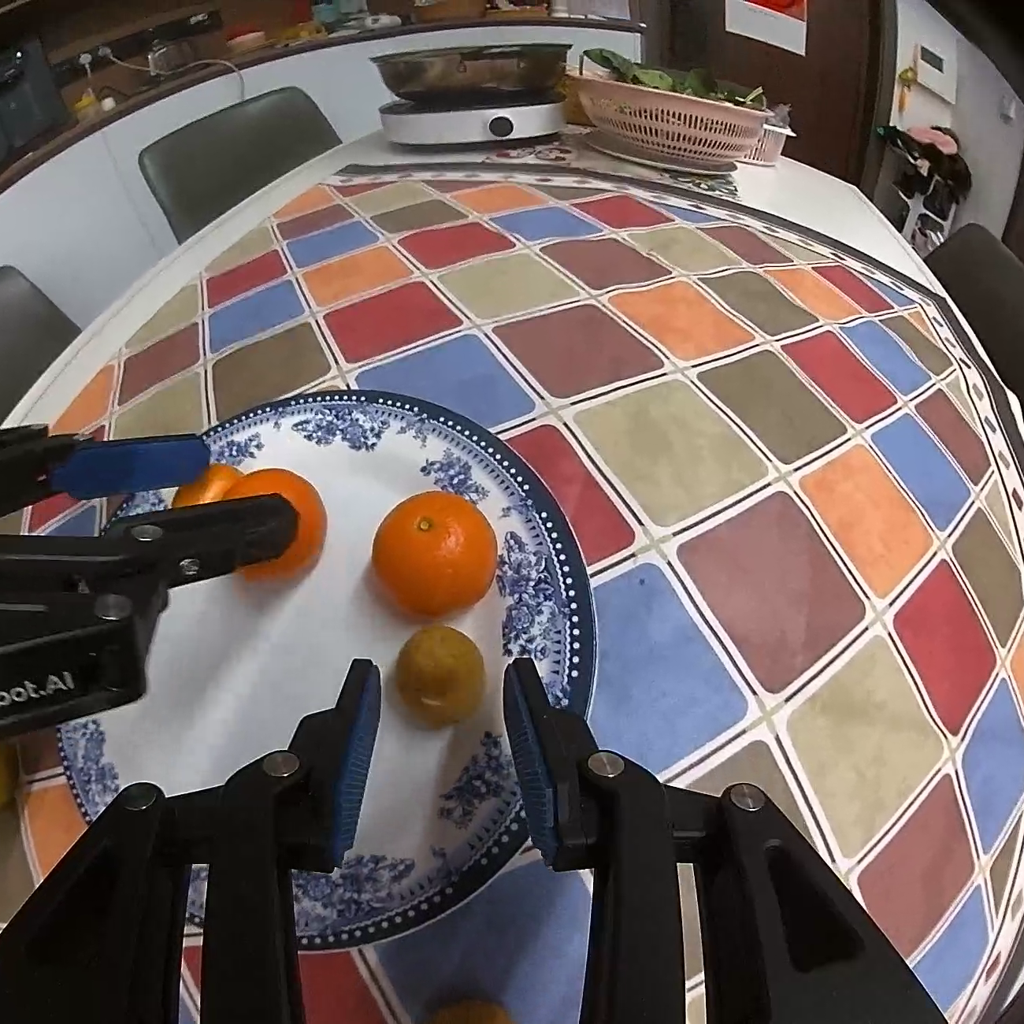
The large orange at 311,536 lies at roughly 16.2 centimetres from the camera.
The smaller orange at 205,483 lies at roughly 17.2 centimetres from the camera.
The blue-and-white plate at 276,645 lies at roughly 16.4 centimetres from the camera.
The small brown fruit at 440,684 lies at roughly 13.0 centimetres from the camera.
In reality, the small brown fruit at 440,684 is 2.7 centimetres wide.
